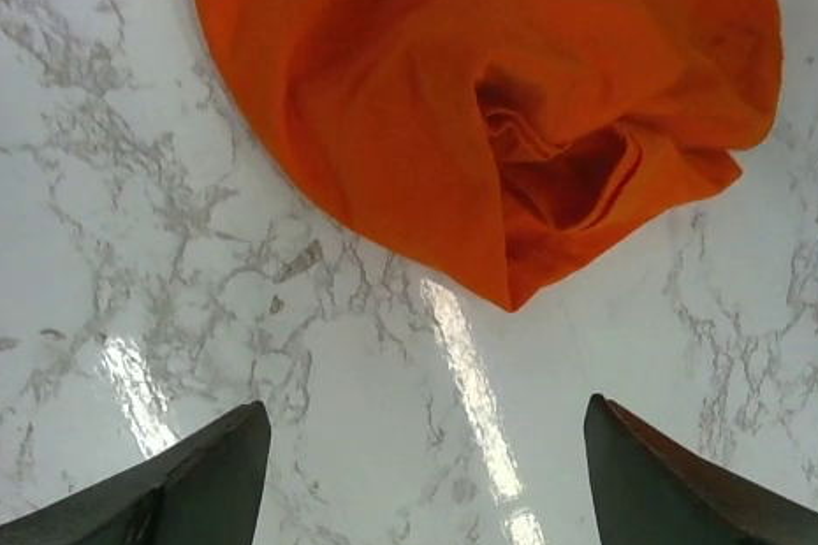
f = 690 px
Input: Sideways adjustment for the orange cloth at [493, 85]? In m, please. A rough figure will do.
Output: 0.02 m to the right
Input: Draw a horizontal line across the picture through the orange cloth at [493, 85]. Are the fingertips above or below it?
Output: below
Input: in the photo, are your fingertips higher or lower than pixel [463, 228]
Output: lower
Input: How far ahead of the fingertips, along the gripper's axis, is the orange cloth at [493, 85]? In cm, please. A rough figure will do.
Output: about 13 cm
